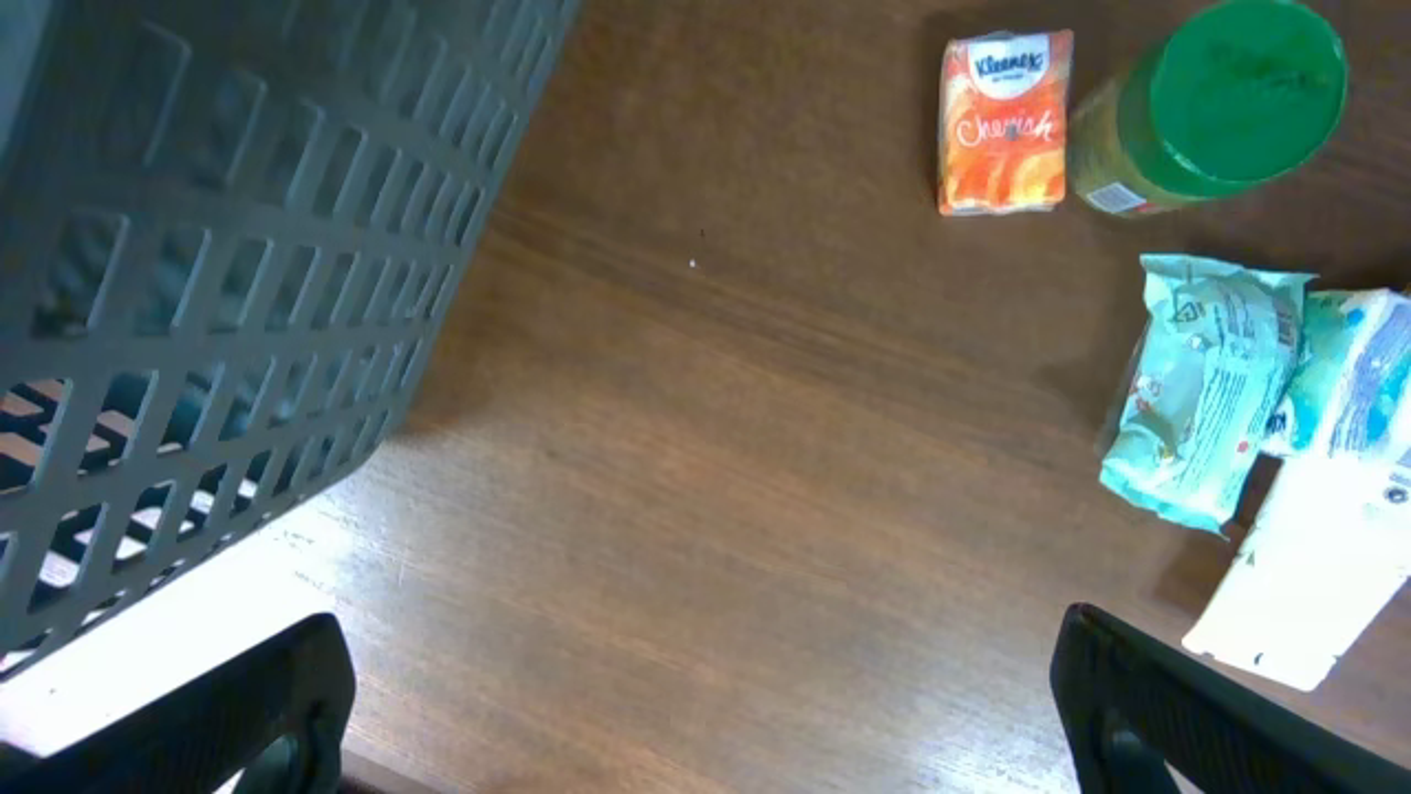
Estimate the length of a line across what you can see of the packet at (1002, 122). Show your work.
Real size ≈ 5.4 cm
Edges: (940, 120), (1065, 125)
Apparent size = sqrt((1065 - 940)^2 + (125 - 120)^2) = 125 px
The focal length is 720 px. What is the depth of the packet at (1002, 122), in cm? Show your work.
Depth = focal length * real size / apparent size = 720 * 5.4 / 125 = 31.1 cm
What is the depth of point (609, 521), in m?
0.377
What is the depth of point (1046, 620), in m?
0.360
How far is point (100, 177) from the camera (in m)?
0.125
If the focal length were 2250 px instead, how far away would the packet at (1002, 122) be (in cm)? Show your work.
Depth = focal length * real size / apparent size = 2250 * 5.4 / 125 = 97.2 cm
